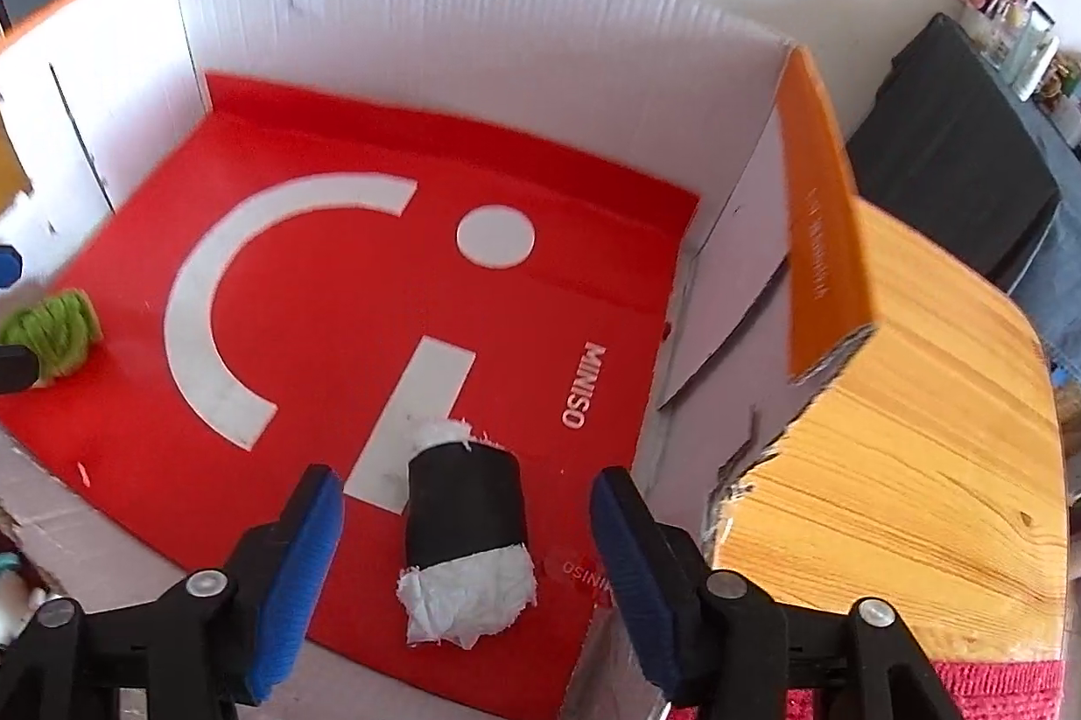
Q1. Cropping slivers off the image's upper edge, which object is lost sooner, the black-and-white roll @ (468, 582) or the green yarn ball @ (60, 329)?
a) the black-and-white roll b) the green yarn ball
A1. b

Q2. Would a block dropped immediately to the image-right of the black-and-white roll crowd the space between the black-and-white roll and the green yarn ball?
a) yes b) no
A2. b

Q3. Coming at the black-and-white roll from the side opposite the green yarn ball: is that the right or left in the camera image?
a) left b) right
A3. b

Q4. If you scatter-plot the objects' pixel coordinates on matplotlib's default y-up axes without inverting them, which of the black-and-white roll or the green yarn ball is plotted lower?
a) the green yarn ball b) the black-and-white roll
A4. a

